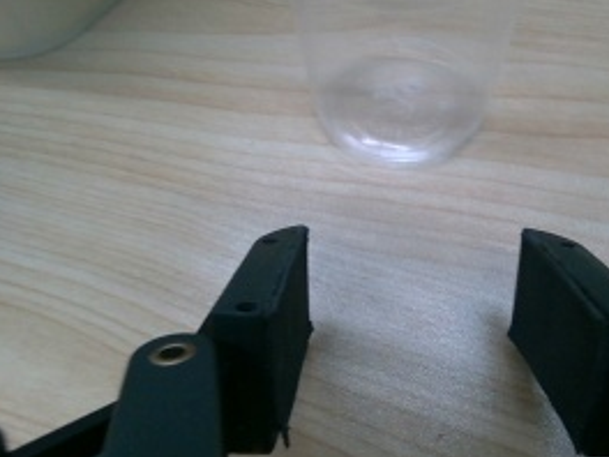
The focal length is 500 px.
Prompt: distance the point at (587, 148) and the point at (469, 102)
(in centimeters)
Response: 3.9 centimetres

Prompt: Which has the lower depth value, the point at (587, 148) or the point at (171, 121)?
Response: the point at (587, 148)

Prompt: Camera distance of the point at (102, 100)? (in centimeters)
Response: 16.5 centimetres

Prompt: How far off is the point at (247, 102) from whoever took this picture? (in centimeters)
Response: 15.7 centimetres

